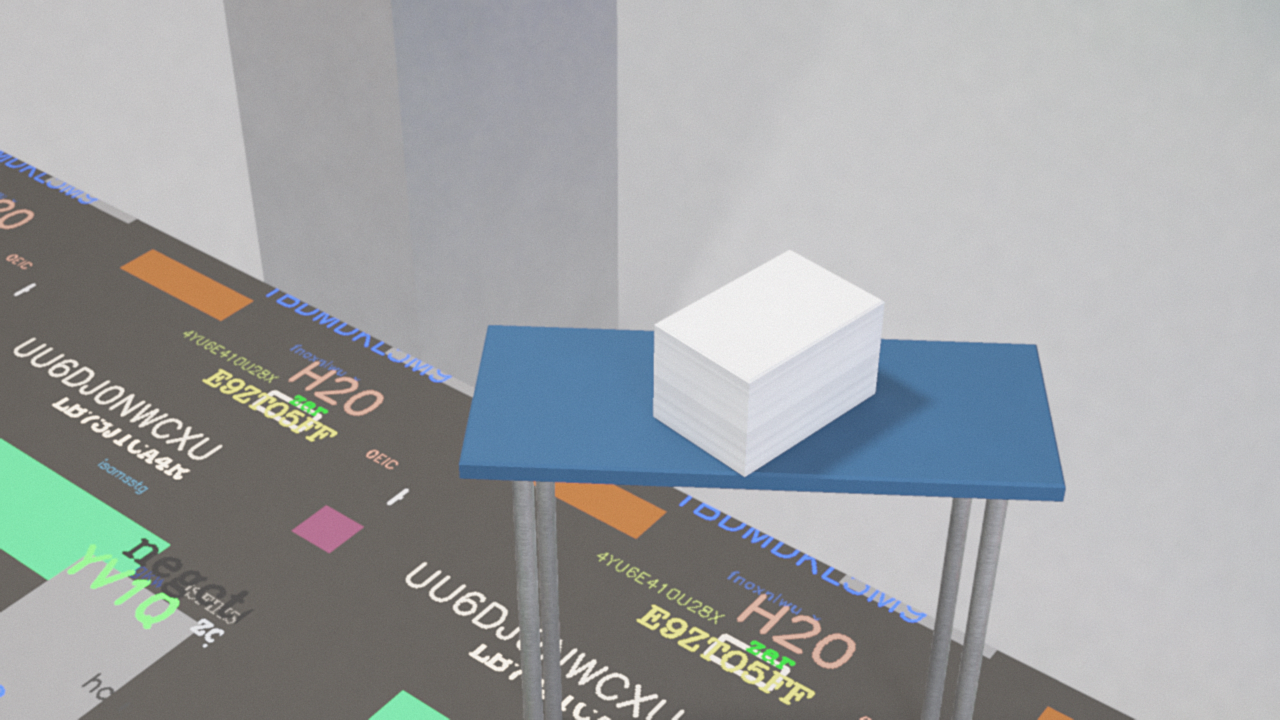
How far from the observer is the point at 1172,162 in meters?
2.469

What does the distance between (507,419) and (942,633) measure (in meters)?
0.224

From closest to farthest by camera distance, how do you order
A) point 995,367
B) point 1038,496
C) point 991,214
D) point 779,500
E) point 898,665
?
point 1038,496 → point 995,367 → point 898,665 → point 779,500 → point 991,214

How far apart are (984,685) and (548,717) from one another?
0.196 metres

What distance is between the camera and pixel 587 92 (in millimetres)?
1739

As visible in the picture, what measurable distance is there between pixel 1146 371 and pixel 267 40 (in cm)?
108.2

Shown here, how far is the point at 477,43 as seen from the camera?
157.5 cm

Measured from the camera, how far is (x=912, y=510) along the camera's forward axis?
1.896 metres

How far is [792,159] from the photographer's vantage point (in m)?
2.471

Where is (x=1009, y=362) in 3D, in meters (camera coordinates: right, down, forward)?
(0.134, 0.001, 0.655)

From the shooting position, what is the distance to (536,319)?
5.958 feet

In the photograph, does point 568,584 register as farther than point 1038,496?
Yes

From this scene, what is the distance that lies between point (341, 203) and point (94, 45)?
1266 mm

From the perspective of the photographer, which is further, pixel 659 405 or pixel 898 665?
pixel 898 665

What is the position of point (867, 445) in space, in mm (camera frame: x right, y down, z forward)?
(78, 29, 617)

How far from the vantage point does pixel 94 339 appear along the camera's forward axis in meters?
1.018

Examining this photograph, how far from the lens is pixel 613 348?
66.1 cm
